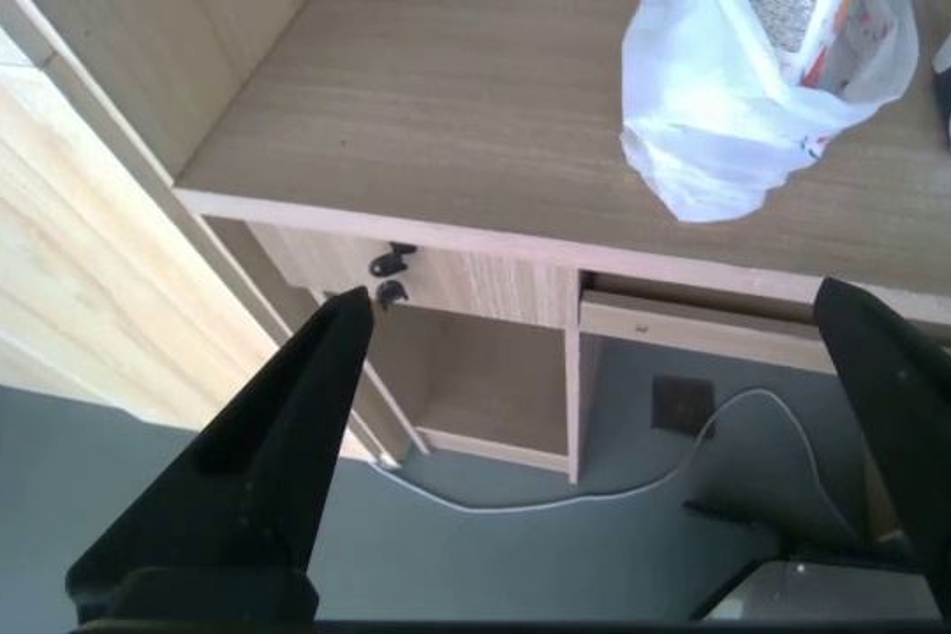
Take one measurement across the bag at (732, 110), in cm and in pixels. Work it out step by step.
Actual size ≈ 14.9 cm
Opposite edges: (624, 110), (876, 110)
Apparent size = 876 − 624 = 252 px
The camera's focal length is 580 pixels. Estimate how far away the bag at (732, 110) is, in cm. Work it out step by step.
Depth = focal length × actual size ÷ apparent size = 580 × 14.9 ÷ 252 = 34.3 cm
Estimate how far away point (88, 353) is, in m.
0.789
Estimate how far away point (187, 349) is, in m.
0.718
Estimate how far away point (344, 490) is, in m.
1.070
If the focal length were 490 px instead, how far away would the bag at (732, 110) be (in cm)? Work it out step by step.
Depth = focal length × actual size ÷ apparent size = 490 × 14.9 ÷ 252 = 29.0 cm
